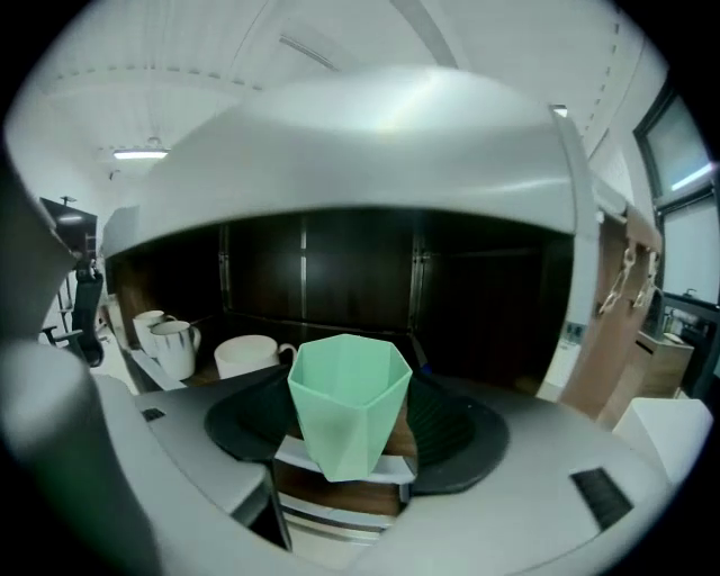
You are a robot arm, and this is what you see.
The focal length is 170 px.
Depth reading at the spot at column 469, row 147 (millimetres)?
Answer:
54 mm
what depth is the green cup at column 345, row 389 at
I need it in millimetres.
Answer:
108 mm
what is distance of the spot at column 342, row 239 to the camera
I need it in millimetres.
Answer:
501 mm
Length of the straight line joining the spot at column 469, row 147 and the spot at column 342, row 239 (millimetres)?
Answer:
465 mm
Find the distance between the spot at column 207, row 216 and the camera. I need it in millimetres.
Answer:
75 mm
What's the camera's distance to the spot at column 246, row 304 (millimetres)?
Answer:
580 mm
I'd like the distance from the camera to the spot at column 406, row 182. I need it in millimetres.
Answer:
62 mm
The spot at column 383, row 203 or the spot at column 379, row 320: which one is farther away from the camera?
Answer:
the spot at column 379, row 320
